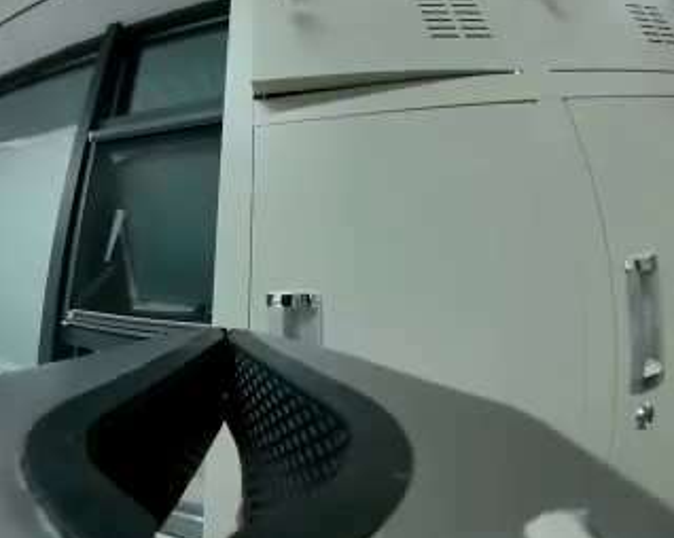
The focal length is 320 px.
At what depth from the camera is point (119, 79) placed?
111.8 cm

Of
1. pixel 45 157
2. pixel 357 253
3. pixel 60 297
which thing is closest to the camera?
pixel 357 253

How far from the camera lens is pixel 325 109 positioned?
0.872 ft

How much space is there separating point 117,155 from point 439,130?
1363 mm

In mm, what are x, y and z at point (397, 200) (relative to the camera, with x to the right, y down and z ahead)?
(48, -52, 255)

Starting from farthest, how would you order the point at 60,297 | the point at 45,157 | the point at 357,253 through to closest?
the point at 45,157
the point at 60,297
the point at 357,253

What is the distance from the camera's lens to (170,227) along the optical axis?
115.0 cm

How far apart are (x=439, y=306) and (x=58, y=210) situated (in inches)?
53.29

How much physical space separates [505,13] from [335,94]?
0.21m

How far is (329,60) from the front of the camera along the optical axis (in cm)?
25.4

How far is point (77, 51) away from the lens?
1111 millimetres

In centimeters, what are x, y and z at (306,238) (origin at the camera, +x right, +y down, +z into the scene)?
(-2.3, -2.4, 25.2)

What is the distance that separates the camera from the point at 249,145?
0.857 ft

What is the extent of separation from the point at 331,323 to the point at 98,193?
1.28 metres

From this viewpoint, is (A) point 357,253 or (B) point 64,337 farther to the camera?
(B) point 64,337

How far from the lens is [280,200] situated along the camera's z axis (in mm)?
255

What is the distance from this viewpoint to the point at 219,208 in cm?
25.6

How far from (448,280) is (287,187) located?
0.14 meters

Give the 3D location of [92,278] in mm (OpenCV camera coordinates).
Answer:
(-954, 87, 1051)

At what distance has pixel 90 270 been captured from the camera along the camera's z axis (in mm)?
1033

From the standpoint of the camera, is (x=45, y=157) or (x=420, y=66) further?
(x=45, y=157)

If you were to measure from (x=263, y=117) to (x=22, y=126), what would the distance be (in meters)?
2.05
